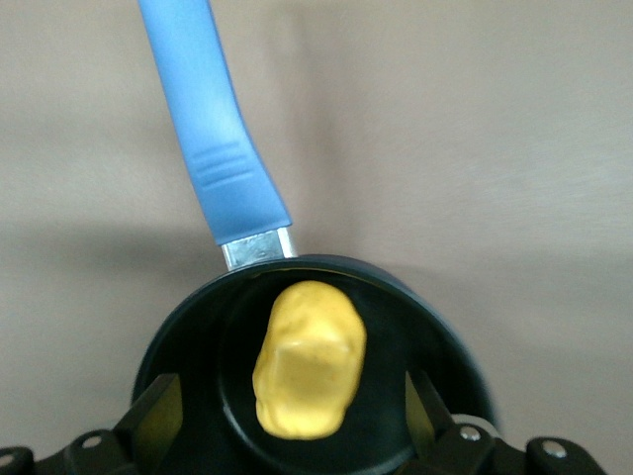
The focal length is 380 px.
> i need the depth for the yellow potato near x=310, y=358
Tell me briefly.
Depth: 18.0 centimetres.
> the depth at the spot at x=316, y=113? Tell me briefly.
Roughly 24.7 centimetres.
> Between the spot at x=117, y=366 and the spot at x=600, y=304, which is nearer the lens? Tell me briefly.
The spot at x=600, y=304 is closer to the camera.
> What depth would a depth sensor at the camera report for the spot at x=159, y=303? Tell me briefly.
It's roughly 27.0 centimetres from the lens.
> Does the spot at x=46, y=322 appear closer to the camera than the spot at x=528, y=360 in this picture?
No
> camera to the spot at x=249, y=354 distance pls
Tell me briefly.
It's 24.7 centimetres away.
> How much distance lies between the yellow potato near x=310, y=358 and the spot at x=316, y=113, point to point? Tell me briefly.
roughly 15.3 centimetres
